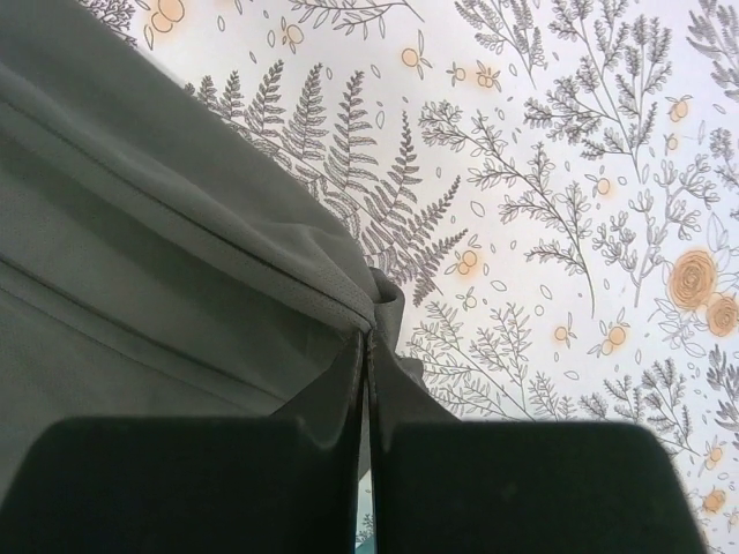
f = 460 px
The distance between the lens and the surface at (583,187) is 25.8cm.
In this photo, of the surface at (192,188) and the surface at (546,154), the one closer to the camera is the surface at (192,188).
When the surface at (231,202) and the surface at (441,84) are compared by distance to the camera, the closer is the surface at (231,202).
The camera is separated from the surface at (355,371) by 10.5cm.
